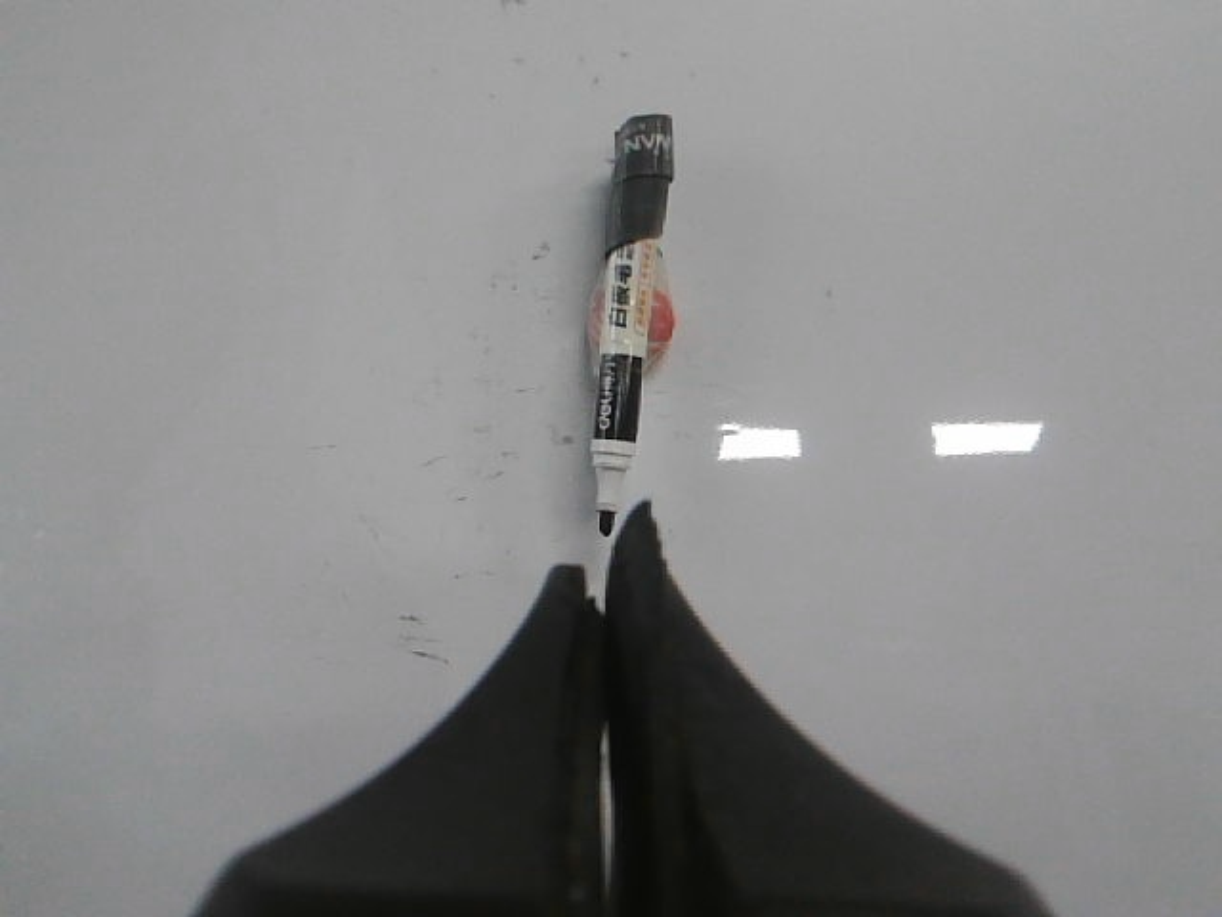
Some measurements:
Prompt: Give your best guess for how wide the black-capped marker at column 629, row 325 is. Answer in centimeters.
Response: I'd estimate 1.6 centimeters.

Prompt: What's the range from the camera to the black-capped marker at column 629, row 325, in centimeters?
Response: Maybe 30.3 centimeters.

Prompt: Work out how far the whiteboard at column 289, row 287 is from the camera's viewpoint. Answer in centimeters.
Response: It's about 33.8 centimeters away.

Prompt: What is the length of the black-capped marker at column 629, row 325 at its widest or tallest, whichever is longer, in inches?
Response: It measures roughly 5.4 inches.

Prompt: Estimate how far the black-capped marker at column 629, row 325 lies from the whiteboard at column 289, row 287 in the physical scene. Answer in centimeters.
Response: Straight line: 12.7 centimeters.

